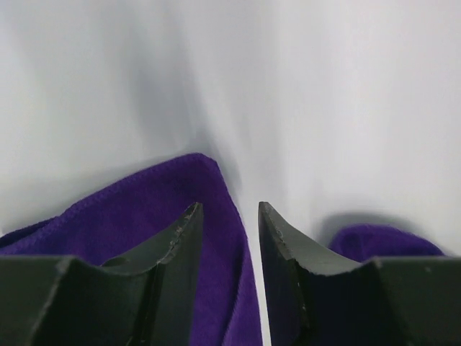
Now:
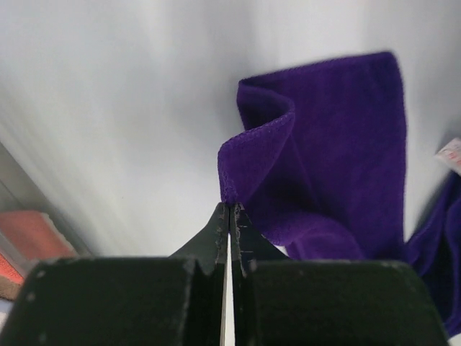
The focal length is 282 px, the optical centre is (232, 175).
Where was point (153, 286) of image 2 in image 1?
on the gripper
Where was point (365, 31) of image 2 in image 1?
[127, 161]
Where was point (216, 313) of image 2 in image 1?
on the gripper
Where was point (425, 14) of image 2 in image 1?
[196, 133]
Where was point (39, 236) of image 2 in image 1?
out of view
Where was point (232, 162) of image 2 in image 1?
moved
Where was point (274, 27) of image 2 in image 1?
[11, 173]
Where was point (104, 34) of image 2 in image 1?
out of view
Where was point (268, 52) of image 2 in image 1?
[15, 202]
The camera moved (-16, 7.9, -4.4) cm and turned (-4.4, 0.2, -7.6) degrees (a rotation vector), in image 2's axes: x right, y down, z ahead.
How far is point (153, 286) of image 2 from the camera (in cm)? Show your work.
Same point in image 1: it moves with the camera, so can't triangulate
Depth ≈ 3.2 cm
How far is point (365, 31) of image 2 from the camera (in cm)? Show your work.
Same point in image 1: (127, 161)
Lens distortion: small
With the camera's turn undone = (127, 161) rotated by (4.4, -0.2, 7.6) degrees = (129, 125)
Disparity in x = 129 - 365 = -236 px
Pixels from centre = 129 - 232 = -103 px
Depth = (focal length × move right - pixels from centre × move ahead) / disparity = (282 × (-16) - (-103) × (-4.4)) / (-236) = (-4512 - 453.2) / (-236) = -4965.2 / (-236) = 21.0 cm
